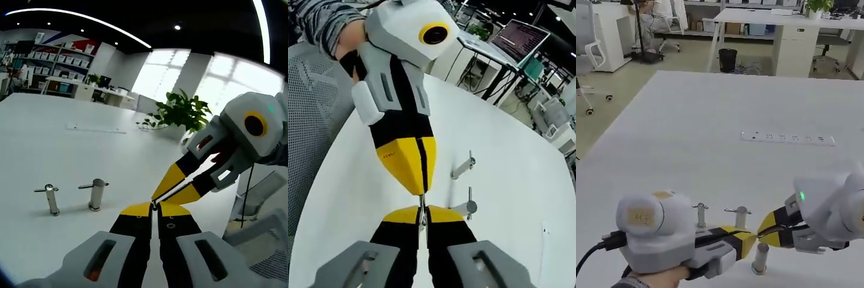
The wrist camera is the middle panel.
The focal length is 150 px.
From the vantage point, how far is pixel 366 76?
0.293ft

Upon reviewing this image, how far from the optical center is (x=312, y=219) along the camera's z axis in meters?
0.14

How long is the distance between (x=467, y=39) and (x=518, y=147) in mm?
456

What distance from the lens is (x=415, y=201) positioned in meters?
0.23

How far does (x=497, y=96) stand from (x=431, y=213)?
2160mm

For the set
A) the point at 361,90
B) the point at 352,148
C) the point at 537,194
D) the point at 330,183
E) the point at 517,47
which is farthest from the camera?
the point at 517,47

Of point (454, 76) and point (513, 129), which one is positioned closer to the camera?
point (513, 129)

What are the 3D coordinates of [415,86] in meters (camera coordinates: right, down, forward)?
(-0.016, -0.059, 0.142)

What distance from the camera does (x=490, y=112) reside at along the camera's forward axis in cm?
50.5

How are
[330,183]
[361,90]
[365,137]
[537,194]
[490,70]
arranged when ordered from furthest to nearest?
[490,70]
[537,194]
[365,137]
[330,183]
[361,90]

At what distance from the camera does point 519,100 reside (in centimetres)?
289.2

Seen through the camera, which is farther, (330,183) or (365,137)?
(365,137)

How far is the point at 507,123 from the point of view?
52.2 cm

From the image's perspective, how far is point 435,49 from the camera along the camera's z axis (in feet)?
0.41

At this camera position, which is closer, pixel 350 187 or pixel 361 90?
pixel 361 90

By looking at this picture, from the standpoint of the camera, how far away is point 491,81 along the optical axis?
185.8 centimetres

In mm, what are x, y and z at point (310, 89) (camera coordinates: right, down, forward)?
(-194, -89, 166)

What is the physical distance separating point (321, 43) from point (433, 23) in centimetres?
13.7

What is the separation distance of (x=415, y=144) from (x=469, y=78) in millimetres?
2601

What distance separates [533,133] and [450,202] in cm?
61.7

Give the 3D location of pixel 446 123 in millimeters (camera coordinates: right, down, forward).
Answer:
(36, -51, 364)

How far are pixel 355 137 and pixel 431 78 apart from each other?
1.117ft

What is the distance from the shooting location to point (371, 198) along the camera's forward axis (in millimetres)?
198
